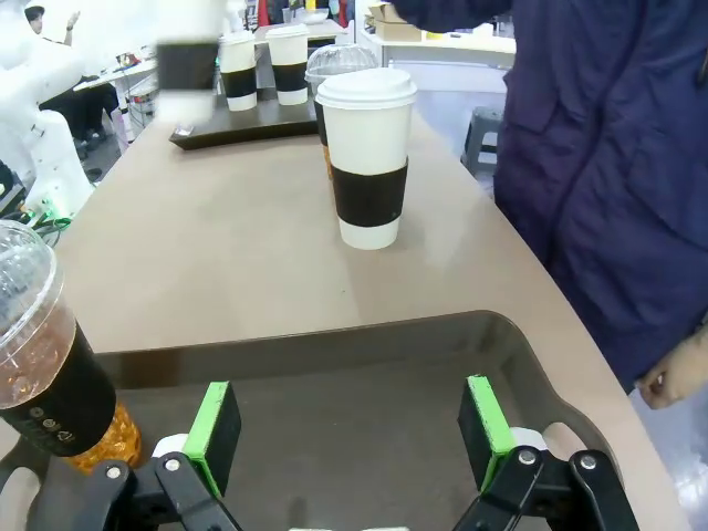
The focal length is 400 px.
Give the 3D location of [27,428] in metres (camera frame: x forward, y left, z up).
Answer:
(0.146, 0.170, -0.079)

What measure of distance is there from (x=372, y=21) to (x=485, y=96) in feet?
9.005

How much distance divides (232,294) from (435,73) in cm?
451.7

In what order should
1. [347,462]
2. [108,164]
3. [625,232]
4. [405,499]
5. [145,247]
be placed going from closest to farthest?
[405,499]
[347,462]
[625,232]
[145,247]
[108,164]

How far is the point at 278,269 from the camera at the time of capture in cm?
38.8

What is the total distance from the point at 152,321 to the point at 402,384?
0.231 m

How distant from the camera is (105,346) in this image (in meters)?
0.313

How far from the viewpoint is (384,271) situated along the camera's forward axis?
1.253ft

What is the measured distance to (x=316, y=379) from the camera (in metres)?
0.287

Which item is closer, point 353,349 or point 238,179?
point 353,349

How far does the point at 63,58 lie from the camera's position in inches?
24.00

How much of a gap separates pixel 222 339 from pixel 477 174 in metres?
2.317

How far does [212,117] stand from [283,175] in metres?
0.360

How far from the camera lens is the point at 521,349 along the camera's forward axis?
0.890ft

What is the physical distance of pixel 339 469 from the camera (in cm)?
23.3

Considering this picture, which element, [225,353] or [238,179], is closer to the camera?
[225,353]

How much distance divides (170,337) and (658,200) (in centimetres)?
44.8

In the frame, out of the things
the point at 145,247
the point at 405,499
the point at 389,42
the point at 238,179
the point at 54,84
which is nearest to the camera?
the point at 405,499

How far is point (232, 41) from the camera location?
26.92 inches

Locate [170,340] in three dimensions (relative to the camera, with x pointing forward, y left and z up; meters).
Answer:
(0.319, 0.159, -0.056)

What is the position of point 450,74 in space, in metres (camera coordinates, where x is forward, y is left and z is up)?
(4.124, -1.104, 2.311)

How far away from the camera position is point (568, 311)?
1.089 feet

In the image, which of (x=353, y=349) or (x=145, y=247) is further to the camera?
(x=145, y=247)
